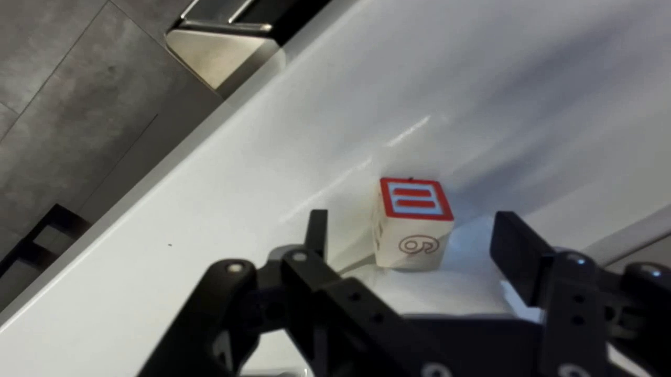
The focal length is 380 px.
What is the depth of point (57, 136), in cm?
111.9
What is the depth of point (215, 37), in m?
0.185
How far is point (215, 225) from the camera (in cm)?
19.7
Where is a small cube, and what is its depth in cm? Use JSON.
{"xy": [413, 219], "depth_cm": 15.7}
